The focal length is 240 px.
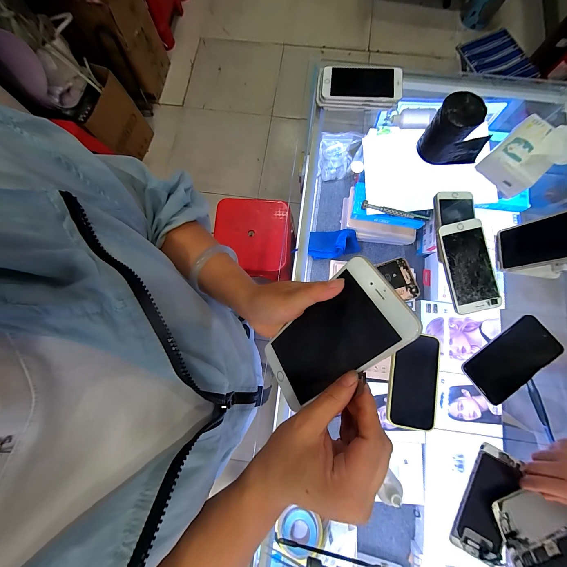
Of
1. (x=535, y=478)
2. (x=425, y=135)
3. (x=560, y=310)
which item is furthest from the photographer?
(x=560, y=310)

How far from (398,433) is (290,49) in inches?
89.09

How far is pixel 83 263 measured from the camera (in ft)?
0.504

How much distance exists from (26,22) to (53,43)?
80mm

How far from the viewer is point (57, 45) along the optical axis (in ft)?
3.253

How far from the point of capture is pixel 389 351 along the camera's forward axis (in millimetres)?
185

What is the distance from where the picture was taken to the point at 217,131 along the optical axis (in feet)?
5.041

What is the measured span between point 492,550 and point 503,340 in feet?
1.005

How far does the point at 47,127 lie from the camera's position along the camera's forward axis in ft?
0.651

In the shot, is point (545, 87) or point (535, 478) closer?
point (535, 478)

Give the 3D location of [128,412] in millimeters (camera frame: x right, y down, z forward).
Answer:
(-106, 89, 168)

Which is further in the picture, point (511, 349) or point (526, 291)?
point (526, 291)

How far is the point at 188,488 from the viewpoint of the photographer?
0.586 ft

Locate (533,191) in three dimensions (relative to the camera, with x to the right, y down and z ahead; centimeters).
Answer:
(64.1, -23.5, 62.9)

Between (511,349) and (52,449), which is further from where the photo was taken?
(511,349)

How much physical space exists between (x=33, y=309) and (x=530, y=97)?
2.916 ft

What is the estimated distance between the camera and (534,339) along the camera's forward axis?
0.405 metres

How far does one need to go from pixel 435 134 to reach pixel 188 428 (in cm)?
56.6

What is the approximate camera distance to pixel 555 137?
42.5 centimetres

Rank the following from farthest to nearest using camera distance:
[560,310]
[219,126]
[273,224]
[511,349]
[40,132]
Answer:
1. [219,126]
2. [273,224]
3. [560,310]
4. [511,349]
5. [40,132]

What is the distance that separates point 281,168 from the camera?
4.750ft

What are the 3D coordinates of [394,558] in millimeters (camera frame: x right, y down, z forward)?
(261, 648, 576)

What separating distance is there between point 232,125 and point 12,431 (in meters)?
1.796
